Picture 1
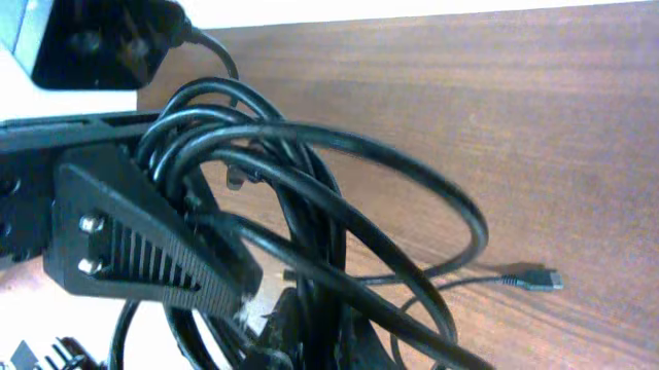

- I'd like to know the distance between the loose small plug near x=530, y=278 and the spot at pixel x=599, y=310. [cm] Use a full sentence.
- The Euclidean distance from the loose small plug near x=530, y=278 to the spot at pixel x=599, y=310 measures 5.9 centimetres.
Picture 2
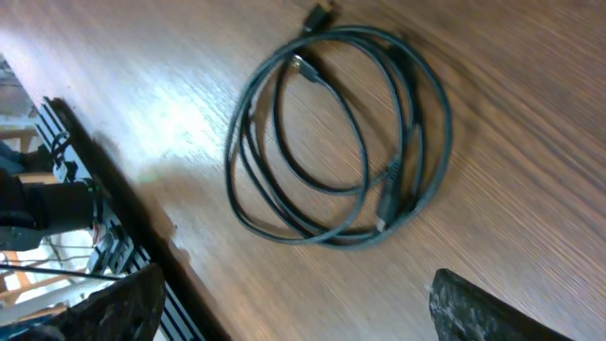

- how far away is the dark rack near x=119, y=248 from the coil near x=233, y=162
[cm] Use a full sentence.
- Taking depth into account, the coil near x=233, y=162 and the dark rack near x=119, y=248 are 19.8 centimetres apart.
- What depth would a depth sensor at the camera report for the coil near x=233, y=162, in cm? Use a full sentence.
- The coil near x=233, y=162 is at a depth of 31.8 centimetres.
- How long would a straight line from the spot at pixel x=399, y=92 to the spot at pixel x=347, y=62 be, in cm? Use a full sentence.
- The spot at pixel x=399, y=92 and the spot at pixel x=347, y=62 sit about 5.0 centimetres from each other.
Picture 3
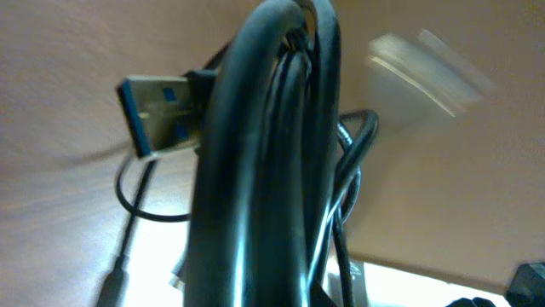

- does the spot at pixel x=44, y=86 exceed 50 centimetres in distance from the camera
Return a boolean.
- false
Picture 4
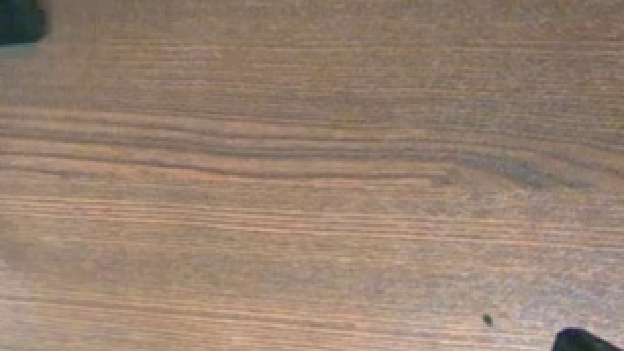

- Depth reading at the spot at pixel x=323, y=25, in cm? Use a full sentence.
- The camera is separated from the spot at pixel x=323, y=25 by 35.2 centimetres.
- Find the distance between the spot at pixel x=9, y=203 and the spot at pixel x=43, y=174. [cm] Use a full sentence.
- The real-world distance between the spot at pixel x=9, y=203 and the spot at pixel x=43, y=174 is approximately 2.5 centimetres.
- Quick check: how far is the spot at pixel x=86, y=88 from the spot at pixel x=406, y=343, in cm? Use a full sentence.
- In the real scene, the spot at pixel x=86, y=88 and the spot at pixel x=406, y=343 are separated by 21.4 centimetres, point to point.
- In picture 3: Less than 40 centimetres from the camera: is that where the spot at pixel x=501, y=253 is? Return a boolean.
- false
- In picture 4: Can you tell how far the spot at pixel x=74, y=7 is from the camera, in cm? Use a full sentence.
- From where the picture was taken, the spot at pixel x=74, y=7 is about 36.0 centimetres away.
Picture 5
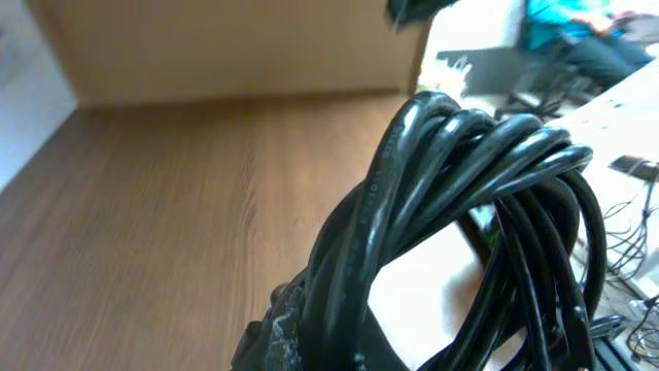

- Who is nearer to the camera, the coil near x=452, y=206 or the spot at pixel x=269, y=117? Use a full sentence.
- Of the coil near x=452, y=206 and the spot at pixel x=269, y=117, the lower depth value goes to the coil near x=452, y=206.
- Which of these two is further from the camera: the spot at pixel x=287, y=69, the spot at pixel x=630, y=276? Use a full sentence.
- Checking the spot at pixel x=287, y=69 against the spot at pixel x=630, y=276, the farther from the camera turns out to be the spot at pixel x=630, y=276.
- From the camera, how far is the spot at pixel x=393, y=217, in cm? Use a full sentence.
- Looking through the camera, the spot at pixel x=393, y=217 is about 8.2 centimetres away.
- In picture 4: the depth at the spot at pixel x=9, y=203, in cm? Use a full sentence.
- The spot at pixel x=9, y=203 has a depth from the camera of 35.1 centimetres.
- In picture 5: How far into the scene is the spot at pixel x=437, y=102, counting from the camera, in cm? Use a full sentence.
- The image puts the spot at pixel x=437, y=102 at a depth of 9.3 centimetres.
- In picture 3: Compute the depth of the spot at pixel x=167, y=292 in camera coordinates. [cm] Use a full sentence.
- The range from the camera to the spot at pixel x=167, y=292 is 35.9 centimetres.
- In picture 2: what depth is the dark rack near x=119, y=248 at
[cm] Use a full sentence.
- The distance between the camera and the dark rack near x=119, y=248 comes out to 38.0 centimetres.
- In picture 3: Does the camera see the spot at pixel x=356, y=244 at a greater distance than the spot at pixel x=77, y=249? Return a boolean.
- true
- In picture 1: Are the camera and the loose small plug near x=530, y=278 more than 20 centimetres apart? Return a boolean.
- true
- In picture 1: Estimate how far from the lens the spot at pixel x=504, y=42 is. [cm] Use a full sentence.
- The camera sees the spot at pixel x=504, y=42 at a depth of 47.5 centimetres.
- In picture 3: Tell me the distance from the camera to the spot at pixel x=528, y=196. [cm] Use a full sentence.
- Relative to the camera, the spot at pixel x=528, y=196 sits at a depth of 62.2 centimetres.
